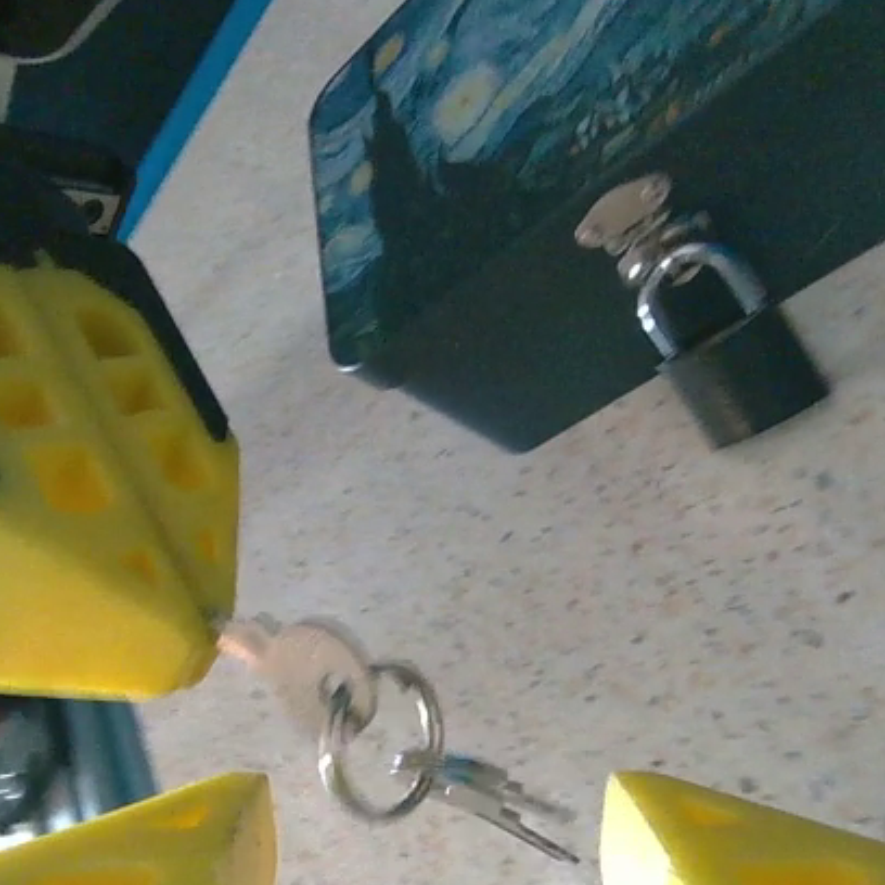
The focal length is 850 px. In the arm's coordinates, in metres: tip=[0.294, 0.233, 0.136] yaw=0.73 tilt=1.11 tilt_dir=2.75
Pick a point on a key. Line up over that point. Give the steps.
Key: at (287, 664)
Spot straight below the gripper: (831, 870)
Gap right in the image ≈ -0.019 m
Gap up in the image ≈ 0.019 m
Image right, in the arm's axes = (cos(yaw), sin(yaw)) = (cos(0.73), sin(0.73)) = (0.745, 0.667)
Image up, in the arm's axes = (-sin(yaw), cos(yaw)) = (-0.667, 0.745)
Move = gap right · image right + gap up · image up = -0.019 · (0.745, 0.667) + 0.019 · (-0.667, 0.745) = (-0.027, 0.001) m
Target = tip + move = (0.294, 0.233) + (-0.027, 0.001) = (0.267, 0.234) m
Length of the move = √((-0.027)² + 0.001²) = 0.027 m
Lined up to begin with (within 0.02 m)? 0.027 ≥ 0.02, so no
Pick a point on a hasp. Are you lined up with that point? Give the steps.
Hasp: at (621, 213)
Spot straight below the gripper: (831, 870)
Gap right in the image ≈ 0.005 m (measured parallel to the ground, though from here the point appears left of the landing spot)
Gap up in the image ≈ 0.133 m
Image right, in the arm's axes = (cos(yaw), sin(yaw)) = (cos(0.73), sin(0.73)) = (0.745, 0.667)
Image up, in the arm's axes = (-sin(yaw), cos(yaw)) = (-0.667, 0.745)
Move = gap right · image right + gap up · image up = 0.005 · (0.745, 0.667) + 0.133 · (-0.667, 0.745) = (-0.085, 0.102) m
Target = tip + move = (0.294, 0.233) + (-0.085, 0.102) = (0.209, 0.335) m
Length of the move = √((-0.085)² + 0.102²) = 0.133 m
Lined up (within 0.02 m)? 0.133 ≥ 0.02, so no
